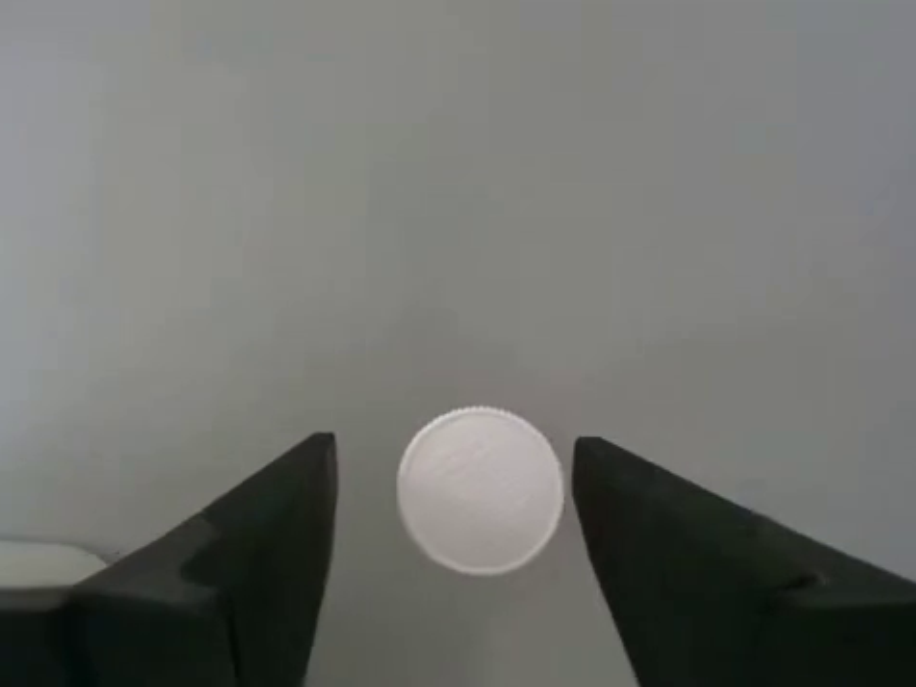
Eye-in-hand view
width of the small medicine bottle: 25 mm
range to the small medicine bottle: 94 mm
